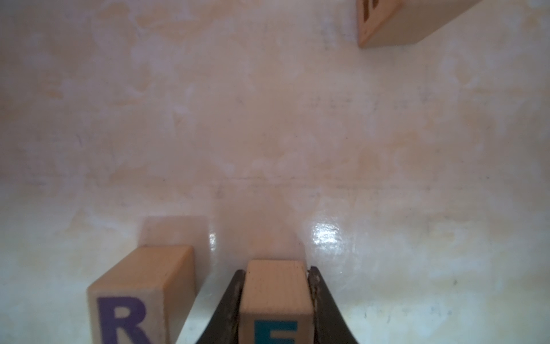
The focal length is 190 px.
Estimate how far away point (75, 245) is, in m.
0.099
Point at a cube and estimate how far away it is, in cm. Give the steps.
Pixel: (276, 312)
Opposite edges: (240, 302), (312, 302)
Apparent size = 312 - 240 = 72 px
True size: about 2.7 cm
Depth = focal length * true size / apparent size = 190 * 2.7 / 72 = 7.1 cm
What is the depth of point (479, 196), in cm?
10.2
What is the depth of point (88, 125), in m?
0.092
